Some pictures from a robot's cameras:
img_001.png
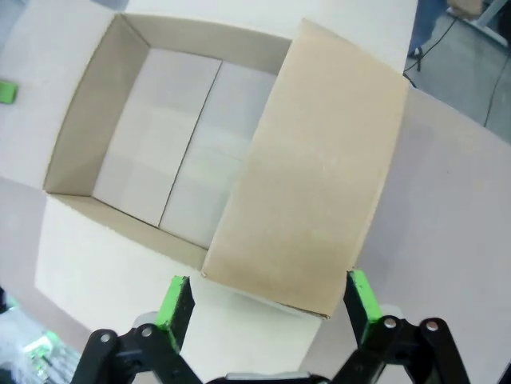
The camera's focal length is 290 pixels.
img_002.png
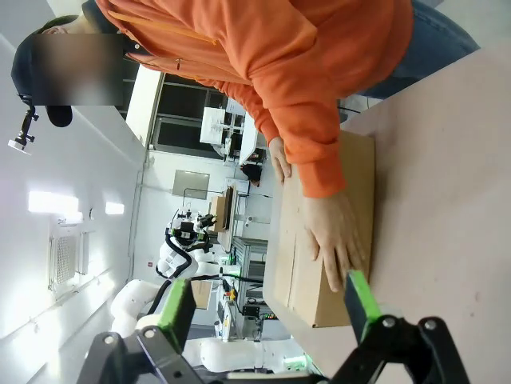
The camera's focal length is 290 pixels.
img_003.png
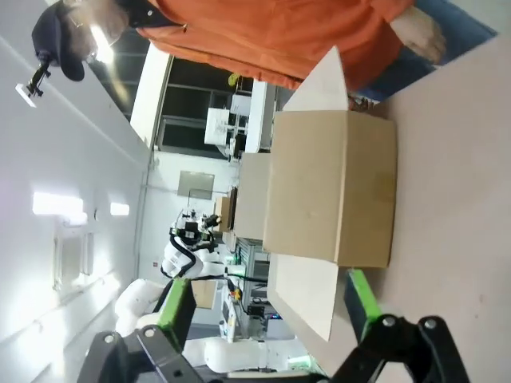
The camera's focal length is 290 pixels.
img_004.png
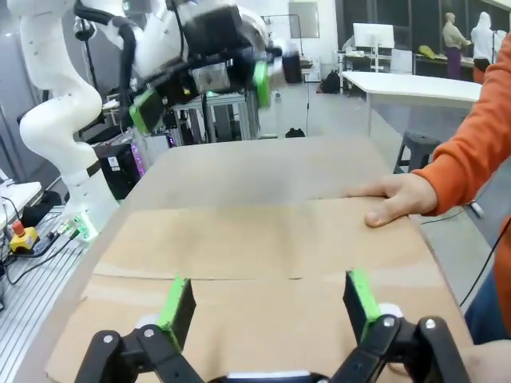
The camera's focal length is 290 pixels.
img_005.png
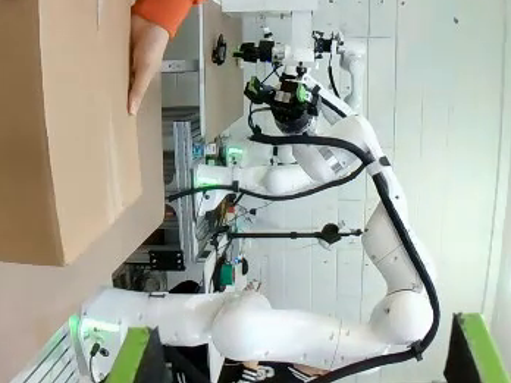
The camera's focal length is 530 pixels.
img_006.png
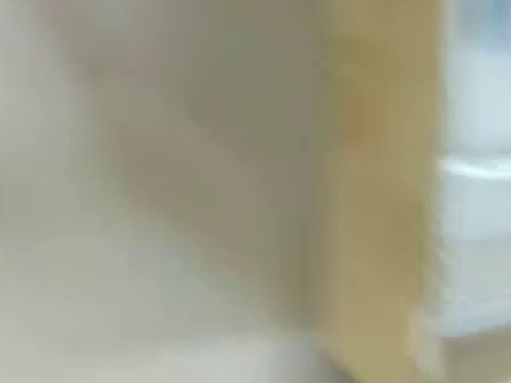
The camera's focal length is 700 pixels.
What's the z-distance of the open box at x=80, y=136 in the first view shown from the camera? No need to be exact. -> I'd say 32 centimetres.
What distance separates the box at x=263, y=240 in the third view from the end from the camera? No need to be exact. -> 30 centimetres from the camera.
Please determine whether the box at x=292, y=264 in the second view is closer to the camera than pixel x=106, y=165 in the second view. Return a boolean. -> True
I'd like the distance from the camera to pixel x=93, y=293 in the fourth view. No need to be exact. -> Pixel x=93, y=293 in the fourth view sits about 25 centimetres away.
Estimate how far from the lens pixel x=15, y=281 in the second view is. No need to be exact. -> 165 centimetres, roughly.
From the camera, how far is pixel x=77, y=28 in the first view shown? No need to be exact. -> Approximately 25 centimetres.
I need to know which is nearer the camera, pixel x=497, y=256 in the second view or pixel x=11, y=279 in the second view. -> Pixel x=497, y=256 in the second view sits closer.
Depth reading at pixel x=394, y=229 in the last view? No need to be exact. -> I'd estimate 27 centimetres.
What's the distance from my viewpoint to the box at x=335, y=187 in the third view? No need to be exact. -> Looks like 44 centimetres.
